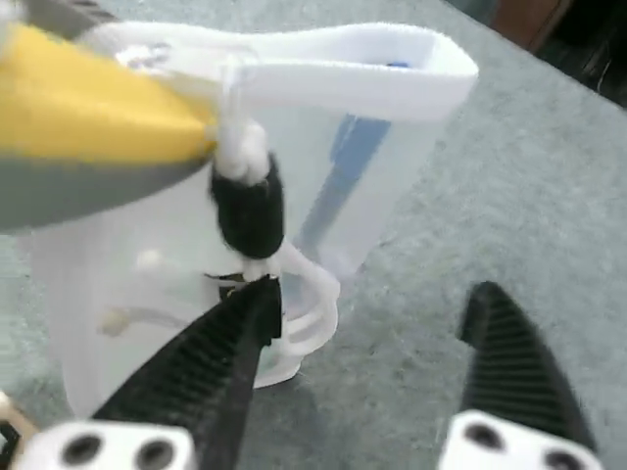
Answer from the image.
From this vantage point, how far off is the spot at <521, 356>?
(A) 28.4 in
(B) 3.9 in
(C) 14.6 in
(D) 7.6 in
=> B
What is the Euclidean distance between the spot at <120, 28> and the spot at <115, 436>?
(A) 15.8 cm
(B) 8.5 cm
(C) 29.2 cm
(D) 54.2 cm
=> B
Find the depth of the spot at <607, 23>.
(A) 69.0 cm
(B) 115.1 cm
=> B
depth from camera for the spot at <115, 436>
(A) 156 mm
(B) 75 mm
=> B
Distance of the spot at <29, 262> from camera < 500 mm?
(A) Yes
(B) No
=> A
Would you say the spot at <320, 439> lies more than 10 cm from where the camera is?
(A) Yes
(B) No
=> A
